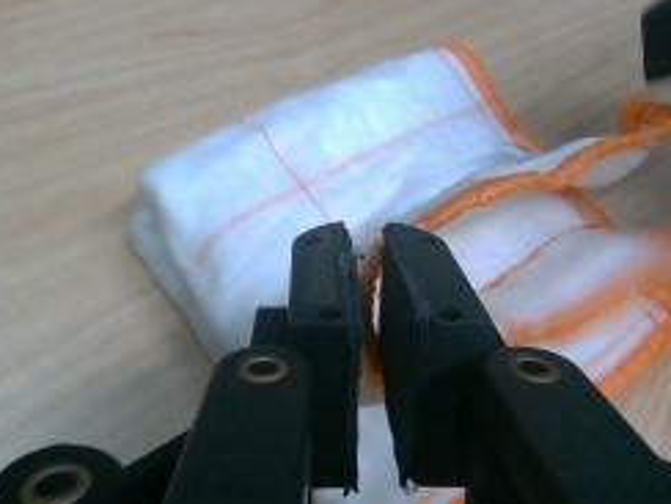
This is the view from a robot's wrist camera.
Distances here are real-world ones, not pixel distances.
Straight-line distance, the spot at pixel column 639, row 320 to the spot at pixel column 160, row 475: 17.0 centimeters.
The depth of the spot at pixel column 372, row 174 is 18.4 centimeters.
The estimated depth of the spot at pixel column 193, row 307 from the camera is 15.8 centimeters.
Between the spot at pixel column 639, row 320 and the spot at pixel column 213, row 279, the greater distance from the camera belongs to the spot at pixel column 639, row 320.
